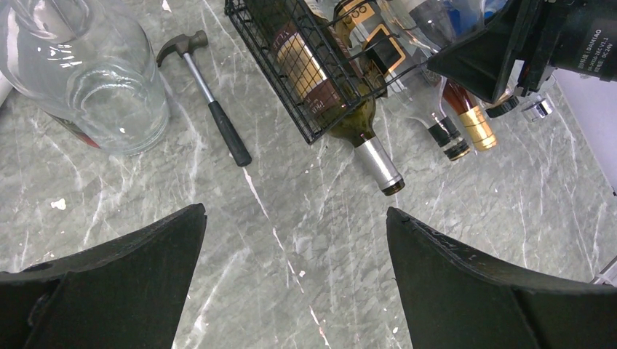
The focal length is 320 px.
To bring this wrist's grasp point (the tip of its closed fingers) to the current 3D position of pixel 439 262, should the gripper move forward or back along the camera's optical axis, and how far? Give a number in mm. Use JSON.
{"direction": "back", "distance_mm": 59}

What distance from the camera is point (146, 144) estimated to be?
31.0 cm

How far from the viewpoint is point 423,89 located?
389mm

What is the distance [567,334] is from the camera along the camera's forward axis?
0.05 metres

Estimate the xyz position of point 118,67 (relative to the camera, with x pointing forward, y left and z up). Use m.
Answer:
(0.222, 0.135, 0.078)

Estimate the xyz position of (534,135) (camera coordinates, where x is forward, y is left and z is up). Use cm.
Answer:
(53.6, -39.1, 7.1)

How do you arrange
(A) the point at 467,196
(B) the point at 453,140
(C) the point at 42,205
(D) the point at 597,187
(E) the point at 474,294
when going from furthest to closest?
1. (D) the point at 597,187
2. (A) the point at 467,196
3. (B) the point at 453,140
4. (C) the point at 42,205
5. (E) the point at 474,294

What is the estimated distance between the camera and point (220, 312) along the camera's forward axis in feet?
1.09

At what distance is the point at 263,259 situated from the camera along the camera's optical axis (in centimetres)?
35.7

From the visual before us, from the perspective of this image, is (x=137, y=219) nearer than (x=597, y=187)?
Yes

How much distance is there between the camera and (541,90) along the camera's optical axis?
0.46 metres

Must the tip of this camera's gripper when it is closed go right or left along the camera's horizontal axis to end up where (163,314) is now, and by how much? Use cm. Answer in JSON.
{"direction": "left", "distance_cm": 4.4}

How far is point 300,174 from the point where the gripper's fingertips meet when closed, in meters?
0.24

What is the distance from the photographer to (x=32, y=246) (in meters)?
0.29

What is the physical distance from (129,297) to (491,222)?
0.51 meters

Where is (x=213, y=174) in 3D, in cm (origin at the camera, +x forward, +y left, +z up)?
(35.7, 10.7, 0.3)

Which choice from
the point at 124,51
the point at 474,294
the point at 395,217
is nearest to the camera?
the point at 474,294

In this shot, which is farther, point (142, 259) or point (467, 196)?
point (467, 196)

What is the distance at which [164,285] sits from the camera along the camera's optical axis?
0.11 m

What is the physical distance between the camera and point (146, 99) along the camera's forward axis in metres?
0.26

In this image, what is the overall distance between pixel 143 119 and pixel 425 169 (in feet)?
1.18

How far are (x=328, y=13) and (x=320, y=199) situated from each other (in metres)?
0.23

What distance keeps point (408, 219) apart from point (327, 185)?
275 millimetres

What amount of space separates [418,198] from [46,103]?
410 millimetres

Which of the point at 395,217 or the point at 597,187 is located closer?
the point at 395,217

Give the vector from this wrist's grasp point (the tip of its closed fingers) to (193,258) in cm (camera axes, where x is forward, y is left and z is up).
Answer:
(-1.2, 4.4, -1.8)

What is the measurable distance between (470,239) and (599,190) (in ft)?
1.05
